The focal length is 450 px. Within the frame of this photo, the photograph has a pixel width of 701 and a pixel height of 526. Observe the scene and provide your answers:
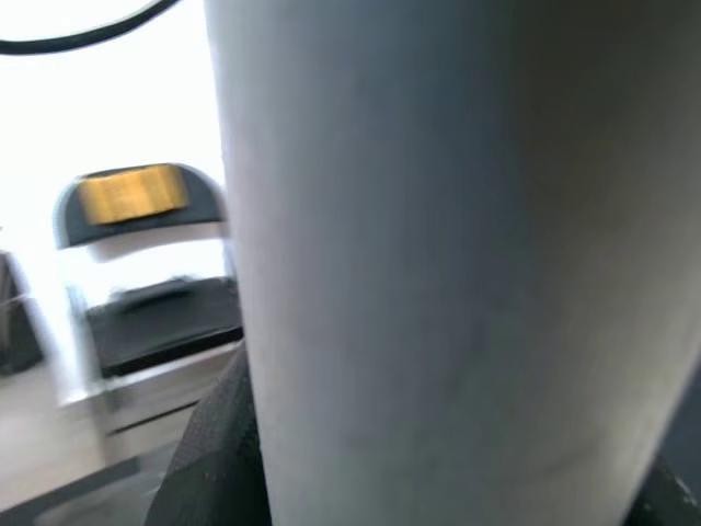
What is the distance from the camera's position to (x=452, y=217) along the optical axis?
44 millimetres

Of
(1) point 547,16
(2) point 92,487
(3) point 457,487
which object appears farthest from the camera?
(2) point 92,487

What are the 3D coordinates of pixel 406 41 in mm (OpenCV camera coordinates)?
(5, -20, 39)

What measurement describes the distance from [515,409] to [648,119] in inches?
1.32

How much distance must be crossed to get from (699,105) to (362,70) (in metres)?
0.031

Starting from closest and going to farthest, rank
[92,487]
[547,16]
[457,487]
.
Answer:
[547,16]
[457,487]
[92,487]

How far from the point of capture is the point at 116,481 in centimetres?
22.5

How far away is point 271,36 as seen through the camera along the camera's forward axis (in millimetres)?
44

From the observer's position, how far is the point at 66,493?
22.0 centimetres

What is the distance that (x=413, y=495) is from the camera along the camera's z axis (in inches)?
2.31

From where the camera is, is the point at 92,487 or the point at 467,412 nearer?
the point at 467,412

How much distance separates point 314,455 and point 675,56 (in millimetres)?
60

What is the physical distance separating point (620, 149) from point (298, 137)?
3.1 centimetres

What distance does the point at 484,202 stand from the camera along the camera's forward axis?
0.043 m

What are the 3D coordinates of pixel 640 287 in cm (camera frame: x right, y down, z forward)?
(3.1, 0.3, 4.8)

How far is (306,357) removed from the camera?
0.184ft

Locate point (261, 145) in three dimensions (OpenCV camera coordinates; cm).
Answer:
(-1.0, -1.3, 4.9)

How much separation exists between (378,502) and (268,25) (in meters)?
0.060

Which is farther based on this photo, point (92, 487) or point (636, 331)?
point (92, 487)

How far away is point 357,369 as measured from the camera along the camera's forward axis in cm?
5.3

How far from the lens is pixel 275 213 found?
2.02 inches

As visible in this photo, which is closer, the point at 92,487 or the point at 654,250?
the point at 654,250
